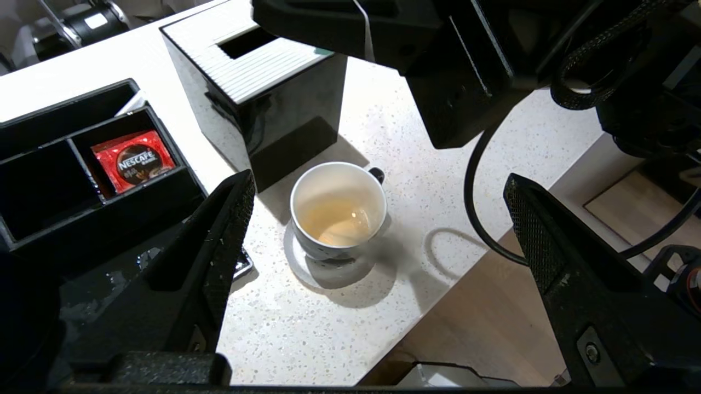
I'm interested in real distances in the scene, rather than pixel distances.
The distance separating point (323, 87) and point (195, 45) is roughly 0.127 metres.
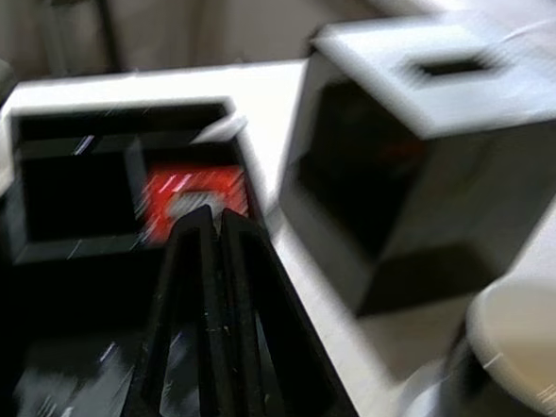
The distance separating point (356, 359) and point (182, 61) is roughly 1.735 metres.
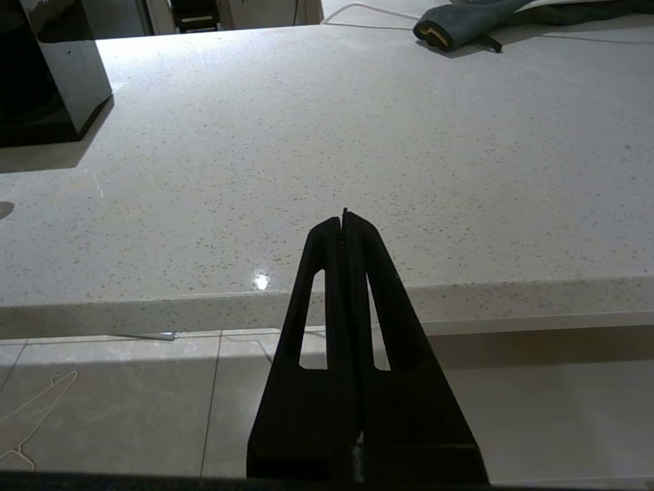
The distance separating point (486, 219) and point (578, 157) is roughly 0.118 metres.
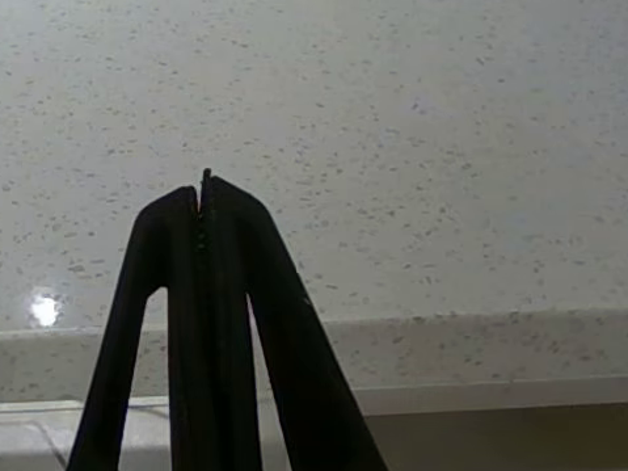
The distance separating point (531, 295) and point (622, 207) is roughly 0.058 metres.
